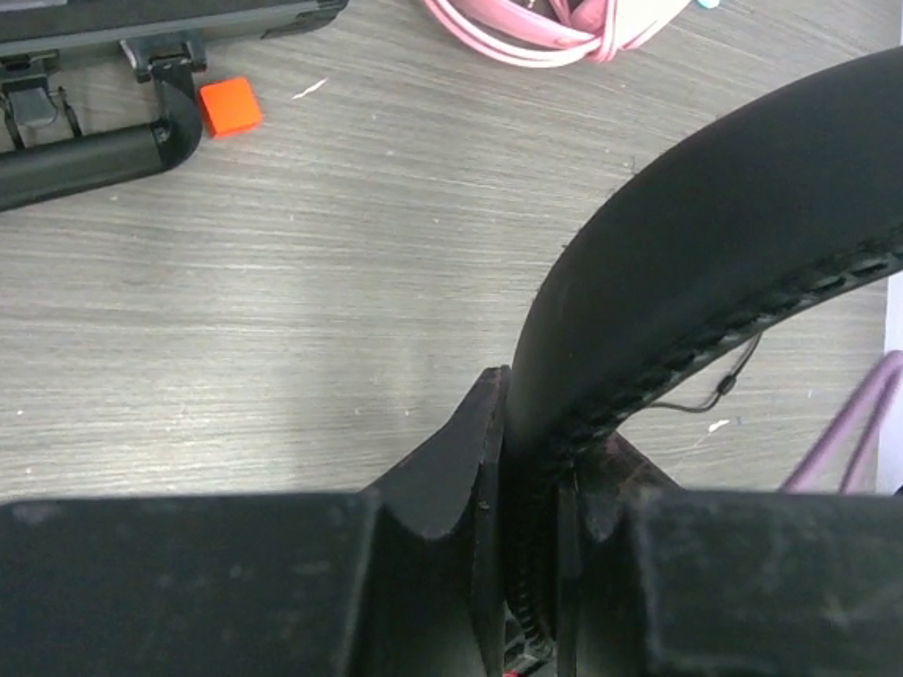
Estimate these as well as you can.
I need the image direction: is the pink headphones up or down from the small orange cube at x=233, y=115 in this shot? up
Can you tell me if the small orange cube at x=233, y=115 is too wide for a gripper that opens to 7 cm? (yes/no) no
Seen from the wrist camera, is moving the pink headphones toward the small orange cube at x=233, y=115 a move to the right or to the left? left
